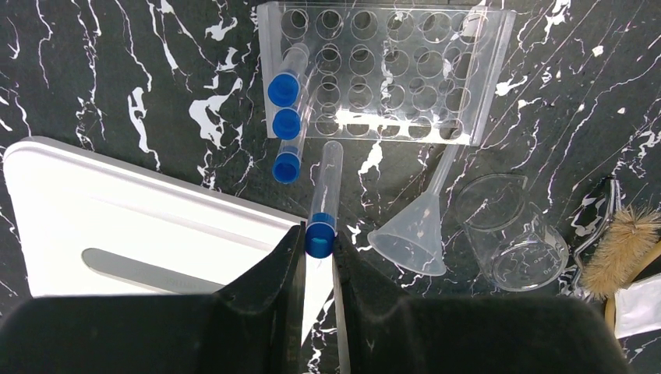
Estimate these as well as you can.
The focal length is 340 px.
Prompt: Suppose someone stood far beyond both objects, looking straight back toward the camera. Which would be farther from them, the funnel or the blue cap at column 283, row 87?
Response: the blue cap

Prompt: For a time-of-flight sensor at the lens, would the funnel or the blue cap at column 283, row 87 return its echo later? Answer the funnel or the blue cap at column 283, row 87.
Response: the funnel

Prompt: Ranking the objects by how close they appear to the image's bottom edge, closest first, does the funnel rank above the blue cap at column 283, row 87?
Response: yes

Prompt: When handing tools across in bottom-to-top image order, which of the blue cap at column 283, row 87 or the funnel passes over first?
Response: the funnel

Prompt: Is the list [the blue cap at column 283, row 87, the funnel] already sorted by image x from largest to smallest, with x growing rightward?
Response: no

